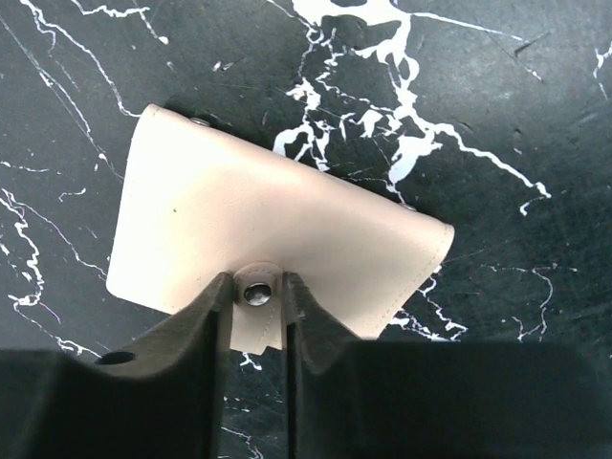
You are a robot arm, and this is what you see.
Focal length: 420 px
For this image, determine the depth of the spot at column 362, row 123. 5.2 in
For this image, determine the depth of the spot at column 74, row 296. 7.0 in
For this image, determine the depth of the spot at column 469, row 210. 5.7 in
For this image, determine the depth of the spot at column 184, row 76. 5.1 in
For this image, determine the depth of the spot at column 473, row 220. 5.7 in
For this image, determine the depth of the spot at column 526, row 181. 5.4 in
